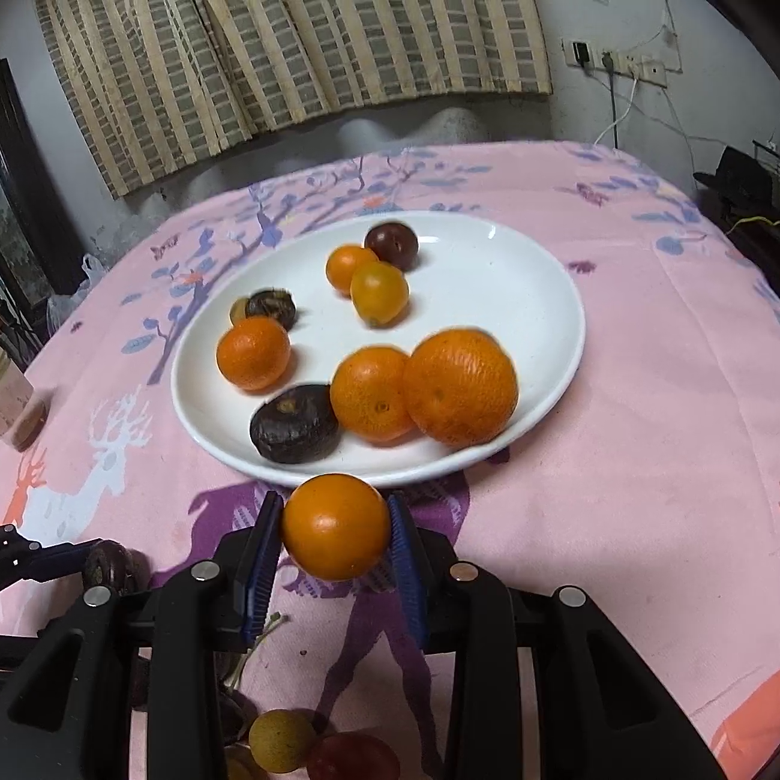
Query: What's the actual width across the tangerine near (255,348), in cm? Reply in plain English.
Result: Side to side, the width of the tangerine near (255,348) is about 4.4 centimeters.
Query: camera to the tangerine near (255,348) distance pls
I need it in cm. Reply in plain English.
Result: The z-distance from the camera to the tangerine near (255,348) is 20.0 centimeters.
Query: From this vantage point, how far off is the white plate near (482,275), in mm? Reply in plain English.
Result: From the lens, the white plate near (482,275) is about 236 millimeters away.
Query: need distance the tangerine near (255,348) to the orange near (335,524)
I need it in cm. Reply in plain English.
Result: The distance from the tangerine near (255,348) to the orange near (335,524) is 12.6 centimeters.
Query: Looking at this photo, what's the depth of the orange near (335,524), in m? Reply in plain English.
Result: The estimated depth of the orange near (335,524) from the camera is 0.103 meters.
